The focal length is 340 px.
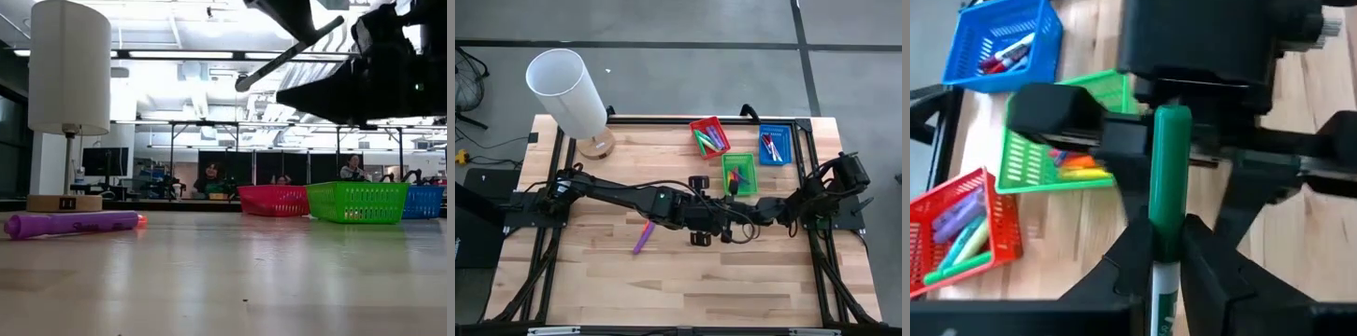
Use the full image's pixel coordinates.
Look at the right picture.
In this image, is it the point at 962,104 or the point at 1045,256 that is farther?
the point at 962,104

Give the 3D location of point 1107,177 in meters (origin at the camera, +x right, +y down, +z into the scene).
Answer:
(-0.027, 0.011, 0.355)

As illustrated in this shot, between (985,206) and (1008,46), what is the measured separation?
245 mm

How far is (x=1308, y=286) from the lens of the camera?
0.26 metres

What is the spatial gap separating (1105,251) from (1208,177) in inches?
4.96

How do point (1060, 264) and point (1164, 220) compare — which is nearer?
point (1164, 220)

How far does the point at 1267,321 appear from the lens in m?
0.05

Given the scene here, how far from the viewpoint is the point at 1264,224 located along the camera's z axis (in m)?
0.28

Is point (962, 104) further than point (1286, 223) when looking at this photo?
Yes

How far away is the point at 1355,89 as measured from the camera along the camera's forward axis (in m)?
0.28

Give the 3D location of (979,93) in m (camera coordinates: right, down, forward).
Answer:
(-0.223, -0.108, 0.493)

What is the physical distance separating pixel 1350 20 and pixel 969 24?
18.03 inches

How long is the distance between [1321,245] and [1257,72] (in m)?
0.22

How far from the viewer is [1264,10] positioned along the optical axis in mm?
93

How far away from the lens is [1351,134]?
124 millimetres

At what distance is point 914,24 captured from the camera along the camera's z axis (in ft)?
7.62

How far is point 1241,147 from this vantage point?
0.479ft
